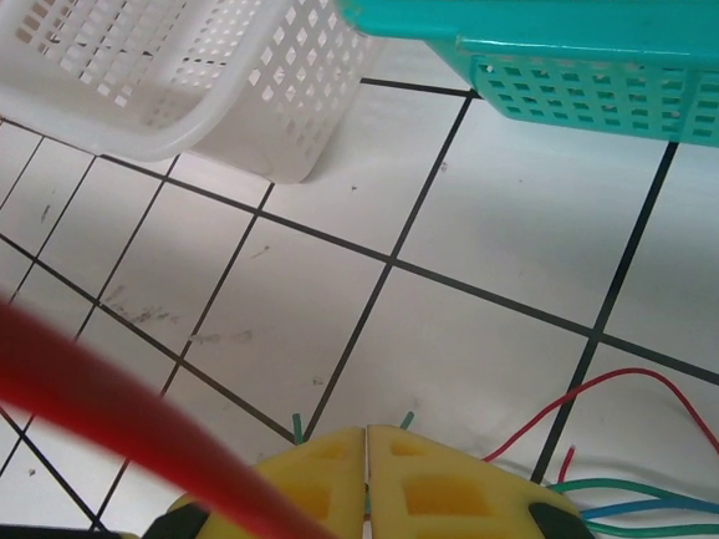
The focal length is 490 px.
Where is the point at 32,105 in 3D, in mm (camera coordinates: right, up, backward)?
(-174, 87, -258)

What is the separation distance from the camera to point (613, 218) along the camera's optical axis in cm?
20.8

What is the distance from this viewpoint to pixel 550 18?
13.1 centimetres

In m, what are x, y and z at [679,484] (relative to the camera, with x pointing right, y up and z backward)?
(0.111, -0.074, -0.169)

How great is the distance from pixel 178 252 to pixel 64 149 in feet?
0.678

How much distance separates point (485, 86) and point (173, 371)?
228 millimetres

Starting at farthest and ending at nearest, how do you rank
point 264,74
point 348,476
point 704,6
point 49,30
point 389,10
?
point 49,30, point 264,74, point 389,10, point 704,6, point 348,476

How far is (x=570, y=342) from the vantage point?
0.655 feet

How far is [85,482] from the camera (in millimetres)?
289

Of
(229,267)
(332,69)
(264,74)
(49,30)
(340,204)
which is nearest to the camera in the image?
(264,74)

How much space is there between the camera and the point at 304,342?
25.6cm

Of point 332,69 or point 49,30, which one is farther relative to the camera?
point 49,30

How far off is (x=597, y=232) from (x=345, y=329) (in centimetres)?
12.4

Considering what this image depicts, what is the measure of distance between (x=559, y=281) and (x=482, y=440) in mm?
74

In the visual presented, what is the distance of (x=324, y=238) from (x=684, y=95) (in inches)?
6.85

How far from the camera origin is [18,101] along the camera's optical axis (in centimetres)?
26.5

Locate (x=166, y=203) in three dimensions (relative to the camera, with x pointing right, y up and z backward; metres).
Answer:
(-0.137, 0.046, -0.345)

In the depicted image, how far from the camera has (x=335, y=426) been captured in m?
0.232

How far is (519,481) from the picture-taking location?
2.71 inches

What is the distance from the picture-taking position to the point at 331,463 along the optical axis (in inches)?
2.94

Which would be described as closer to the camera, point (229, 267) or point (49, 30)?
point (229, 267)

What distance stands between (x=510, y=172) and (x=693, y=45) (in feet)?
0.408

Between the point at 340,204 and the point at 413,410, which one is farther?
the point at 340,204
